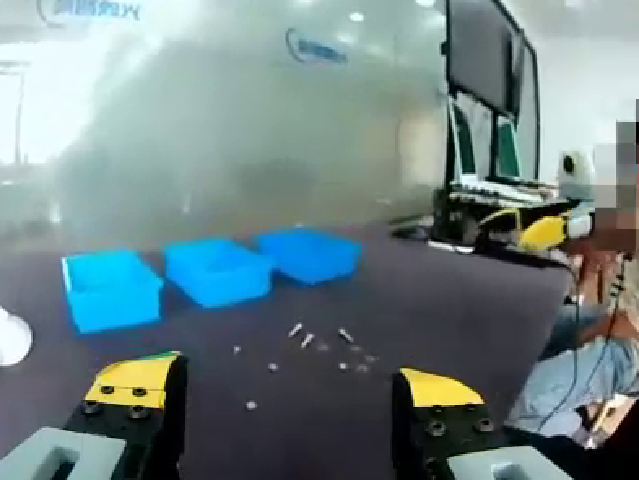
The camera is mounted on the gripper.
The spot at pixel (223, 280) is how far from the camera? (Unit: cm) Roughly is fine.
44

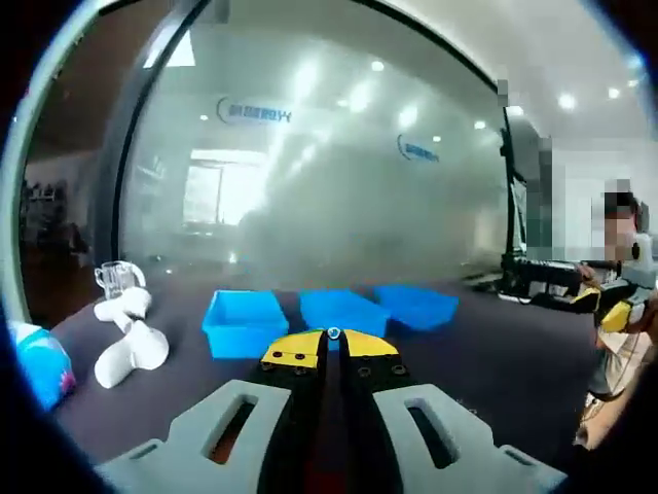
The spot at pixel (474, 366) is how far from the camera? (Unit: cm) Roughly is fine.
23

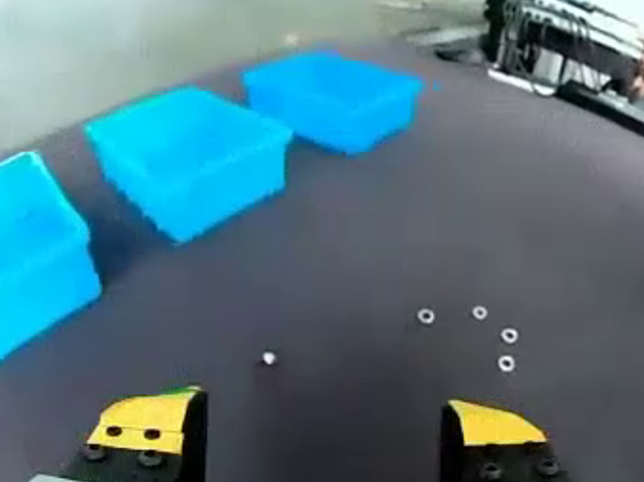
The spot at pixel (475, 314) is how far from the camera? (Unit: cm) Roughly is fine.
23

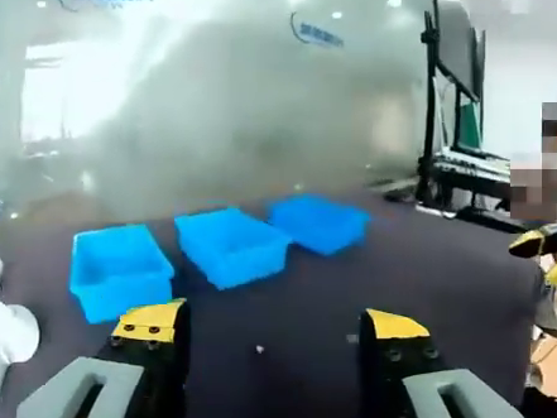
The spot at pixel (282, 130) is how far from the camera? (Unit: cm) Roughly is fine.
75

